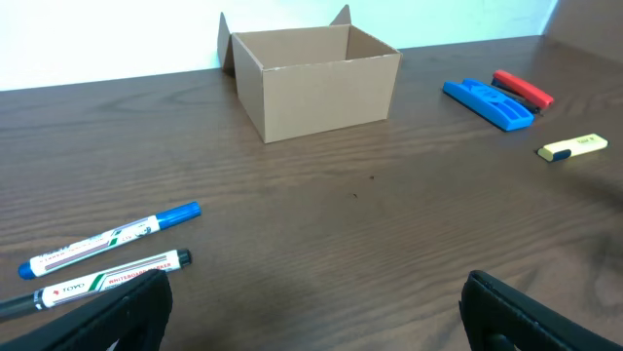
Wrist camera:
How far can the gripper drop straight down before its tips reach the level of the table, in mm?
The tips are 149 millimetres up.

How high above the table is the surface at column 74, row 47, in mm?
Its height is 54 millimetres.

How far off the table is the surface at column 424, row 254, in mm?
Its height is 0 millimetres.

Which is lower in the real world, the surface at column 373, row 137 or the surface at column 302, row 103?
The surface at column 373, row 137 is lower.

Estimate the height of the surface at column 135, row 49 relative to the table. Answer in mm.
It's 43 millimetres up.

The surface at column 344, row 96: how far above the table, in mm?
Its height is 51 millimetres.

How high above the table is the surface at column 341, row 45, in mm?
Its height is 68 millimetres.

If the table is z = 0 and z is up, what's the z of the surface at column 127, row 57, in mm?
It's 33 millimetres up.

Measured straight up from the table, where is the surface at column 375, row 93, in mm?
Its height is 47 millimetres.

